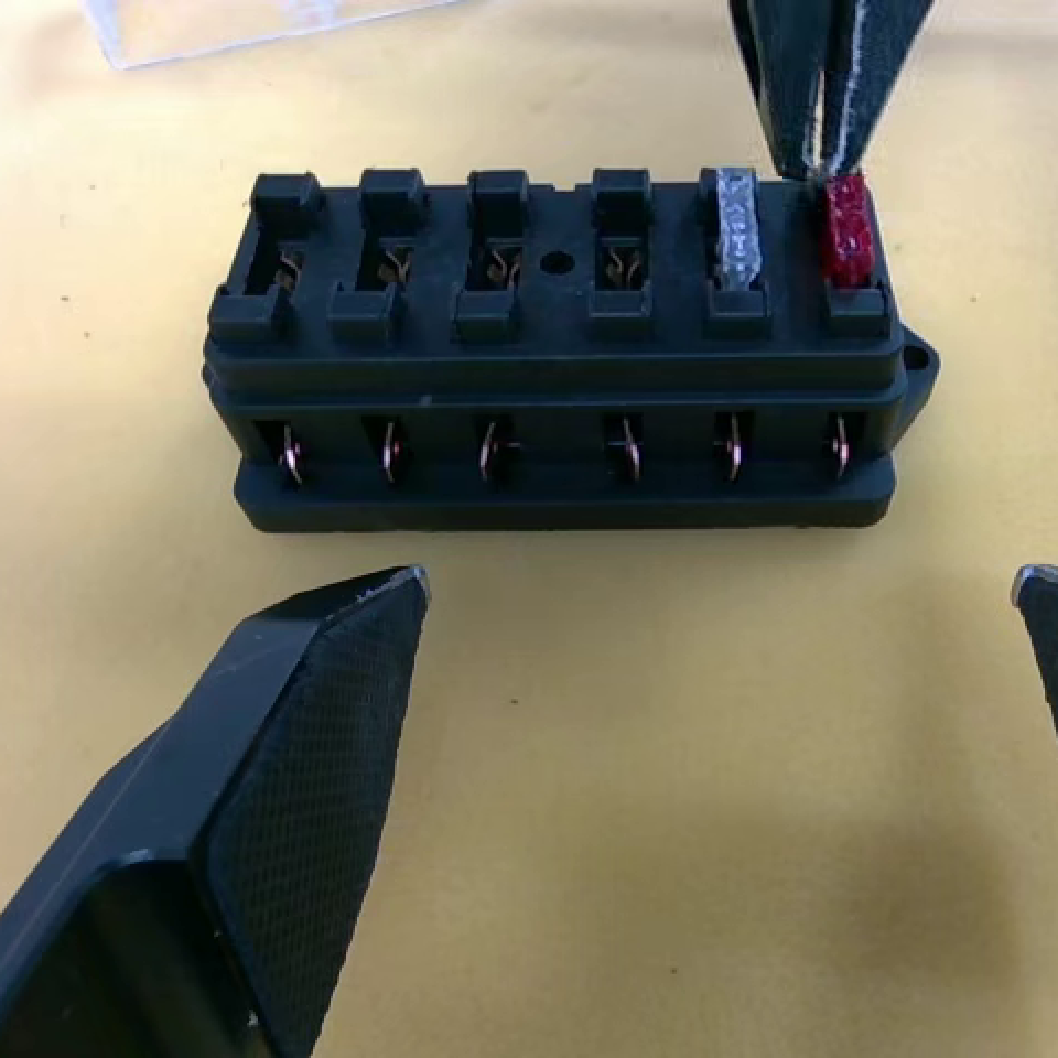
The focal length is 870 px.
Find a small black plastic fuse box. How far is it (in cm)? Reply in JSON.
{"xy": [565, 353], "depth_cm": 11.4}
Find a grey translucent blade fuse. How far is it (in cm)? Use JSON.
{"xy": [730, 228], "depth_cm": 11.9}
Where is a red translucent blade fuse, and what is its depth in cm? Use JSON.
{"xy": [845, 228], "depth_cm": 11.7}
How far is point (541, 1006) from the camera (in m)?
0.095
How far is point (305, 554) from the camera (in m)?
0.129
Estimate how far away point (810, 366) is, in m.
0.115
